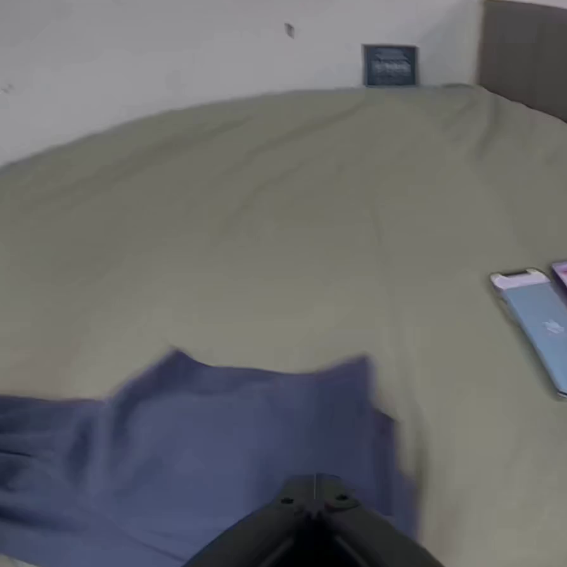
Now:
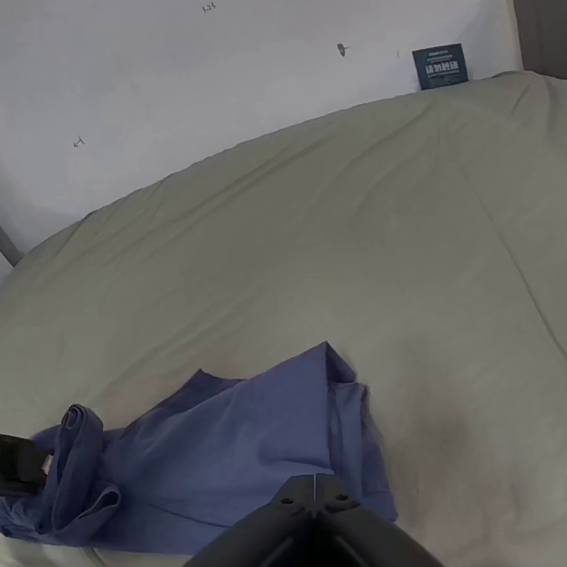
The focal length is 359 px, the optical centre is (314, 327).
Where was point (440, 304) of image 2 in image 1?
[291, 333]
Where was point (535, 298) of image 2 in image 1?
[401, 342]
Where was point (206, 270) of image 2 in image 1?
[76, 252]
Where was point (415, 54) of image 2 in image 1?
[366, 48]
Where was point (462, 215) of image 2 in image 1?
[349, 231]
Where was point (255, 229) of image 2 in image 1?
[136, 212]
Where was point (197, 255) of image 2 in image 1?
[74, 234]
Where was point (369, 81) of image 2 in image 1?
[312, 68]
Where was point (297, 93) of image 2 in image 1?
[234, 68]
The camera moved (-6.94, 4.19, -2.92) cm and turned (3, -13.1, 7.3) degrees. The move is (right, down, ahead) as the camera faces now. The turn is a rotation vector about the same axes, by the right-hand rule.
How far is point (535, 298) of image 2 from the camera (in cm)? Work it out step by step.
In image 1: (401, 342)
Lens distortion: too large to triangulate
Depth ≈ 30.0 cm
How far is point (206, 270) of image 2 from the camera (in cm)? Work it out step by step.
In image 1: (76, 252)
Lens distortion: too large to triangulate
Depth ≈ 50.7 cm
